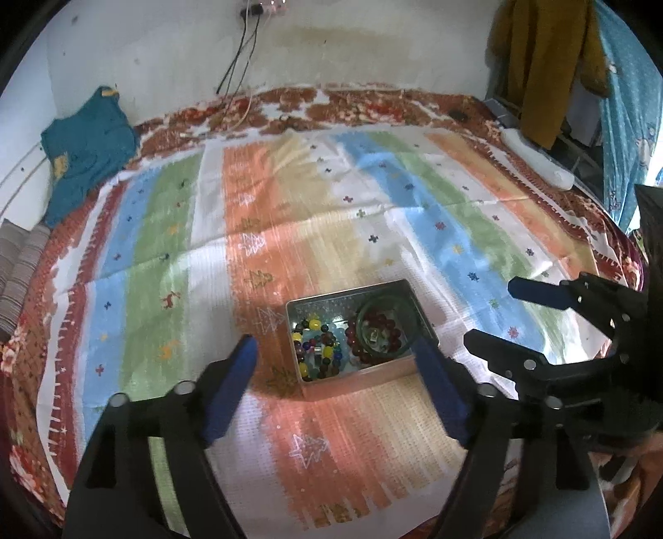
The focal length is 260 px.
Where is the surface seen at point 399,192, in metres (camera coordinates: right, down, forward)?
(0.130, -0.165, 0.492)

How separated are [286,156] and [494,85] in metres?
1.28

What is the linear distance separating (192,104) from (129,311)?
2.907 ft

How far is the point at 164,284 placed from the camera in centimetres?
31.6

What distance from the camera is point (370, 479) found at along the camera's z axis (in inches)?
7.34

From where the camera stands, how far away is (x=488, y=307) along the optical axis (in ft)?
1.10

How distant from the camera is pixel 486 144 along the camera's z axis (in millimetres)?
798

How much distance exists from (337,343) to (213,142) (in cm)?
66.8

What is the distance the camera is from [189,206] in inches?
16.93

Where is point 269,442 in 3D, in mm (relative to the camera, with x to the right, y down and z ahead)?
(-66, 169, 208)

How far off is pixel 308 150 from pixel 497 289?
0.52 m

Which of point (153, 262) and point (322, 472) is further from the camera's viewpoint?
point (153, 262)

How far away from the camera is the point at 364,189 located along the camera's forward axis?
19.21 inches

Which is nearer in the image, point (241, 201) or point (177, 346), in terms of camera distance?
point (177, 346)

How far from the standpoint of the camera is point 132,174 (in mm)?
517

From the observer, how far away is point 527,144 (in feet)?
2.45

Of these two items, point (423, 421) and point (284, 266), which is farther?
point (284, 266)

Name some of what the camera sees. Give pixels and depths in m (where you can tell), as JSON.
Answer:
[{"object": "multicoloured bead bracelet", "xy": [316, 346]}, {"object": "teal garment", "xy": [83, 153]}, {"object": "red floral bedspread", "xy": [373, 99], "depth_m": 0.823}, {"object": "small open metal tin", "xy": [308, 304], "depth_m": 0.268}, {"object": "striped cloth", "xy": [331, 199], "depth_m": 0.462}, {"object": "dark red bead bracelet", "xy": [375, 327]}]
